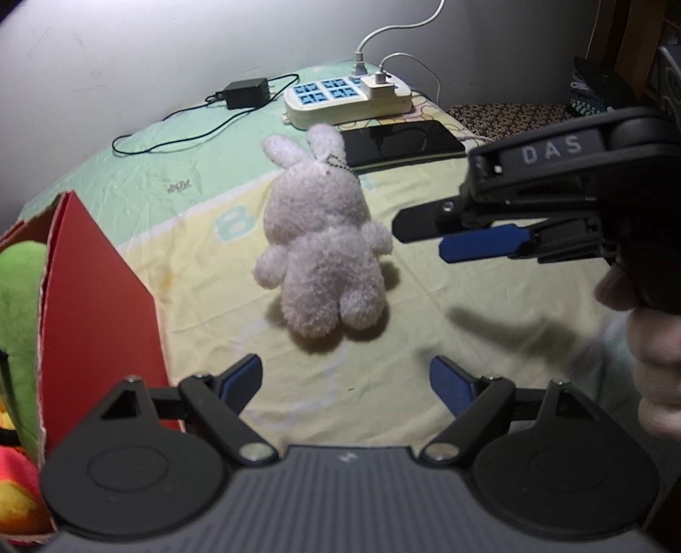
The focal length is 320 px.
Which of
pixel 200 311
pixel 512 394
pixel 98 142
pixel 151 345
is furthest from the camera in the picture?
pixel 98 142

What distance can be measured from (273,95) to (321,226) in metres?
0.37

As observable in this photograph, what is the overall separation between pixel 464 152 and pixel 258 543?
1.247 ft

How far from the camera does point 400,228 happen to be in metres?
0.15

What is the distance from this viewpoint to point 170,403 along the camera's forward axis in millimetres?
84

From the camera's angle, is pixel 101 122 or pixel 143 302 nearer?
pixel 143 302

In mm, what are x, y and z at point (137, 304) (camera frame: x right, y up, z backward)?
(-160, -17, -197)

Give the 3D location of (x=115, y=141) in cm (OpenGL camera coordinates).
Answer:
(-41.7, 24.9, -39.9)

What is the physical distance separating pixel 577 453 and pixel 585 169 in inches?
2.92

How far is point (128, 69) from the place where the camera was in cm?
33.0

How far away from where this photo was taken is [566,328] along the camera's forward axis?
0.21m

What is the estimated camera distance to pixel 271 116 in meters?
0.40

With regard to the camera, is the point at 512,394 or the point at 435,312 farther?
the point at 435,312

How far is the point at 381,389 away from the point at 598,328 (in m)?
0.20

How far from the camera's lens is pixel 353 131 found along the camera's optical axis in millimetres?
345

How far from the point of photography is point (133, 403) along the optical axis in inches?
2.97

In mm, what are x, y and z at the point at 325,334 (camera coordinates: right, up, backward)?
(-17, -34, -206)

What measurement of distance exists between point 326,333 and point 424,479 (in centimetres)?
15.8

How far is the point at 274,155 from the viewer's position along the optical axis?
0.22 m

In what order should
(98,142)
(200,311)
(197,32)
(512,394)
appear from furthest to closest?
(98,142)
(197,32)
(200,311)
(512,394)

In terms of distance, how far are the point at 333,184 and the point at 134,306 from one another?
0.548 feet

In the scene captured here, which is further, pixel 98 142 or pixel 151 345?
pixel 98 142

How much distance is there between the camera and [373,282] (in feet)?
0.67
